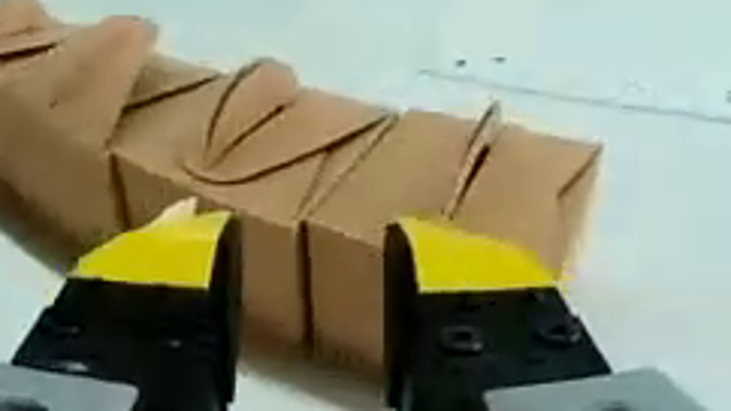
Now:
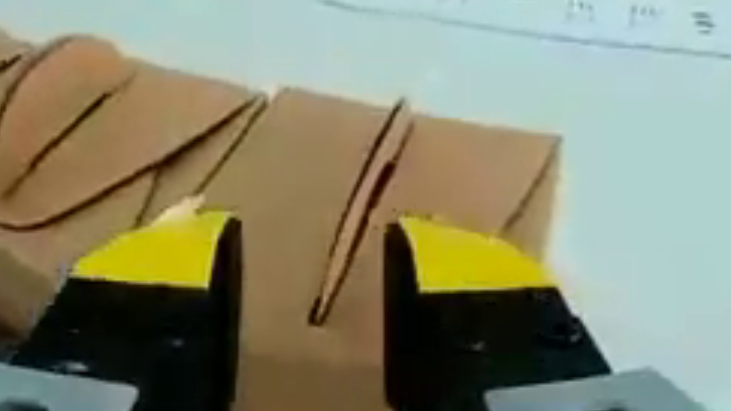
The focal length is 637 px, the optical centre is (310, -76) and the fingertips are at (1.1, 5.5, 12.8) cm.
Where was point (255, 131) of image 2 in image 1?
[390, 133]
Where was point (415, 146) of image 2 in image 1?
[502, 142]
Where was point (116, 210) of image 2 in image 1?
[296, 174]
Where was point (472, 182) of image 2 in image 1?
[531, 177]
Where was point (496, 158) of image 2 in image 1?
[551, 159]
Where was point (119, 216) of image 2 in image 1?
[296, 182]
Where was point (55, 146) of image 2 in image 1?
[250, 133]
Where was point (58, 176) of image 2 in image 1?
[254, 152]
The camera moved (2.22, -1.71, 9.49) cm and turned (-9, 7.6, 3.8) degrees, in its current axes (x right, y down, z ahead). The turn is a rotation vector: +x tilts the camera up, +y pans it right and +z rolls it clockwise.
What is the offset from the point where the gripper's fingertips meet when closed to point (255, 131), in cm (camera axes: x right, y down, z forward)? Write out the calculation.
In image 1: (390, 133)
Lens distortion: small
Without the rotation = (390, 133) rotated by (9, -7.6, -3.8) degrees = (313, 23)
Shift in y = 23 − 131 = -108 px
Pixels from centre = 23 − (-76) = 99 px
Depth = (focal length × move down − pixels from centre × move ahead) / shift = (637 × (-1.71) − 99 × 9.49) / (-108) = (-1089.27 − 939.51) / (-108) = -2028.78 / (-108) = 18.8 cm
Right of the camera ≈ -1.7 cm
Down from the camera ≈ 6.4 cm
From the fingertips = (right, down, depth) − fingertips = (-1.7, 6.4, 18.8) − (1.1, 5.5, 12.8) = (-2.8, 0.9, 6.0) cm
Would the fingertips close on that exact spot? no
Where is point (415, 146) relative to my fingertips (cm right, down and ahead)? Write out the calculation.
In image 1: (502, 142)
Lens distortion: significant, but it mostly cancels in the depth
Without the rotation = (502, 142) rotated by (9, -7.6, -3.8) degrees = (417, 21)
Shift in y = 21 − 146 = -125 px
Pixels from centre = 21 − (-76) = 97 px
Depth = (focal length × move down − pixels from centre × move ahead) / shift = (637 × (-1.71) − 97 × 9.49) / (-125) = (-1089.27 − 920.53) / (-125) = -2009.8 / (-125) = 16.1 cm
Right of the camera ≈ 2.8 cm
Down from the camera ≈ 5.9 cm
From the fingertips = (right, down, depth) − fingertips = (2.8, 5.9, 16.1) − (1.1, 5.5, 12.8) = (1.7, 0.4, 3.3) cm
Would the fingertips close on that exact spot? no
